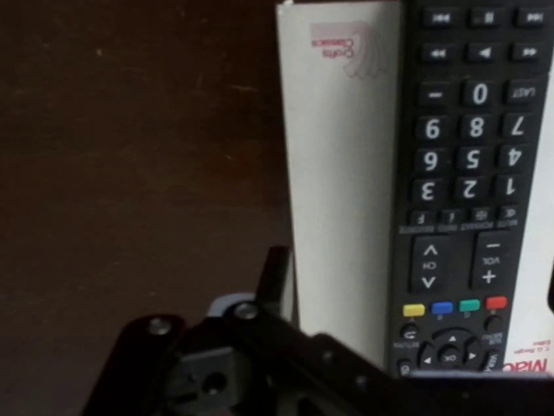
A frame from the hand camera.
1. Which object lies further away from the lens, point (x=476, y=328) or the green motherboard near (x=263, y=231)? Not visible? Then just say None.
None
2. For the log: distance between point (x=336, y=173) and point (x=163, y=54) (centimeters)? Round it.
7 cm
